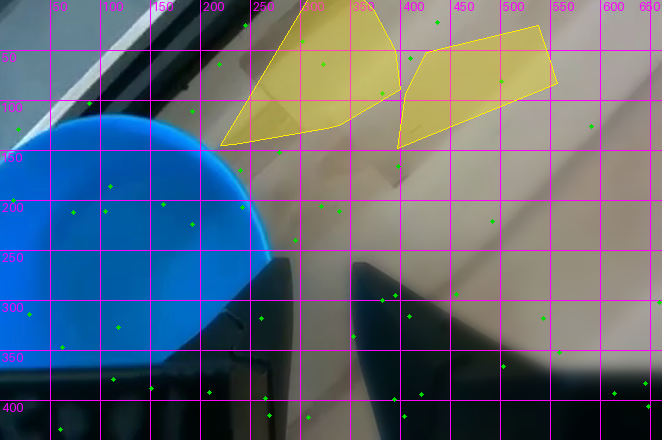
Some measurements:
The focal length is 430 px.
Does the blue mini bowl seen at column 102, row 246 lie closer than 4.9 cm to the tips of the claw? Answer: nope
